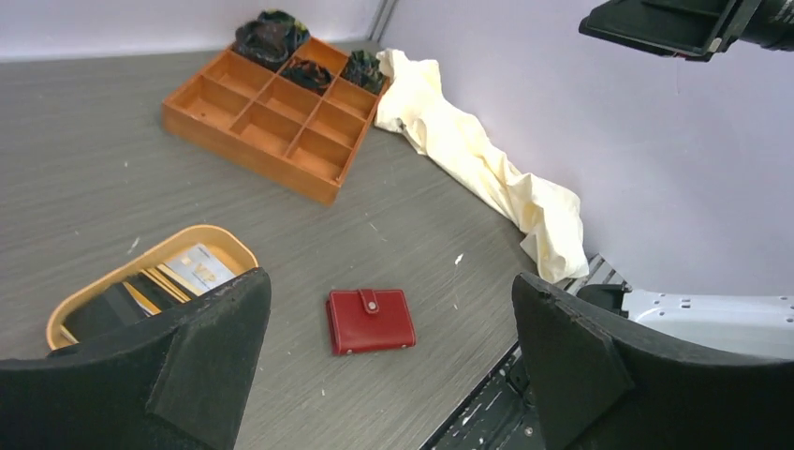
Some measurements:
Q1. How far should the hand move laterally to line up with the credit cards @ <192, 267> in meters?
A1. Something like 0.222 metres left.

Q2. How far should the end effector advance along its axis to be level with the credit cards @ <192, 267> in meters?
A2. About 0.169 metres along the axis.

